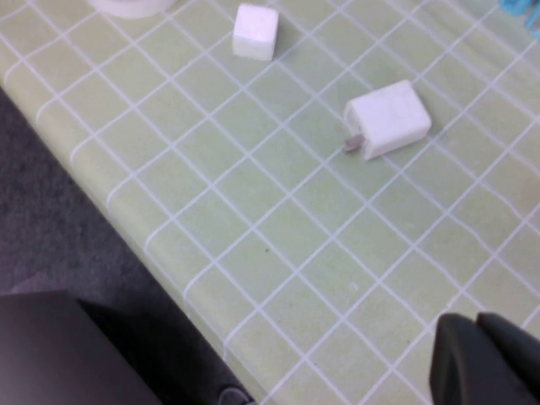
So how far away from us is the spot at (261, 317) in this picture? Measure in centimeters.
That's 36.7cm.
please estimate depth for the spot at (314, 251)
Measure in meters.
It's about 0.386m away.
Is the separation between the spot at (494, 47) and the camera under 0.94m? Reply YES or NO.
YES.
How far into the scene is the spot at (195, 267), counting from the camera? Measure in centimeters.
Maybe 37.8cm.
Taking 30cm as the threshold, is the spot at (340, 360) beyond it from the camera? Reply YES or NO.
YES.
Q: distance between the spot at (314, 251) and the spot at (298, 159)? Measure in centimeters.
Estimated: 7.8cm.
